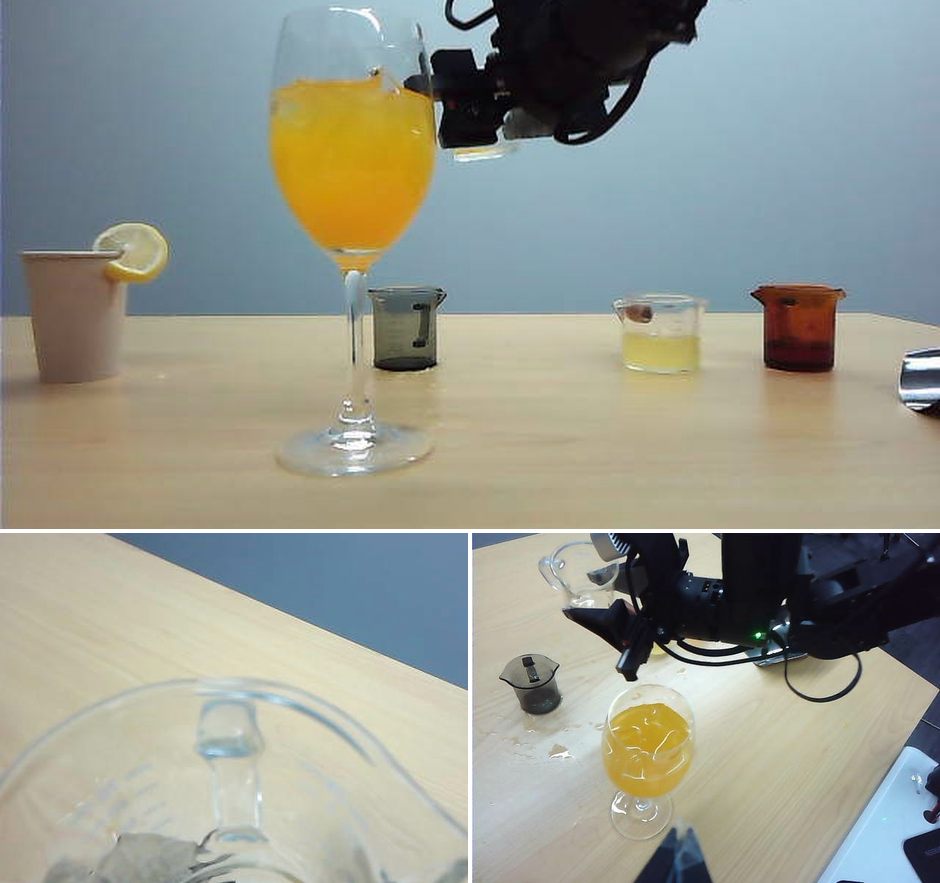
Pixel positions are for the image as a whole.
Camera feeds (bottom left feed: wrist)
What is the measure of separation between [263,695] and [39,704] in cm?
18.7

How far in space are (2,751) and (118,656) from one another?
14.0cm

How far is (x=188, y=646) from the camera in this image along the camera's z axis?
1.605 ft

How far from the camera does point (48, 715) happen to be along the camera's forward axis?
0.392 m

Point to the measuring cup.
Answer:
[231,795]

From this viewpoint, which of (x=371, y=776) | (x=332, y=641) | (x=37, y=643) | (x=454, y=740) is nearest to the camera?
(x=371, y=776)

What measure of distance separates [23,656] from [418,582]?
465mm

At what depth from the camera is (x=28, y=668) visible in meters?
0.433

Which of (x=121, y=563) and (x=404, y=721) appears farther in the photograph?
(x=121, y=563)

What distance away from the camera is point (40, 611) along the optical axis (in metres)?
0.504

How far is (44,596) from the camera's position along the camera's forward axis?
1.733 ft

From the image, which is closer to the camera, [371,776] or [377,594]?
[371,776]

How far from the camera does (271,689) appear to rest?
0.448m

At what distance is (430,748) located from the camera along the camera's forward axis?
410mm

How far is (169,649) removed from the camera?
0.481 meters

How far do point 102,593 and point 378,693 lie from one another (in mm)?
323

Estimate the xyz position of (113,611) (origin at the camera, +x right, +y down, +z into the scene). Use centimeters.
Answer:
(-12.7, -10.3, 52.1)

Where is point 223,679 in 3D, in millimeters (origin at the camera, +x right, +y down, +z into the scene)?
(-10, -28, 451)
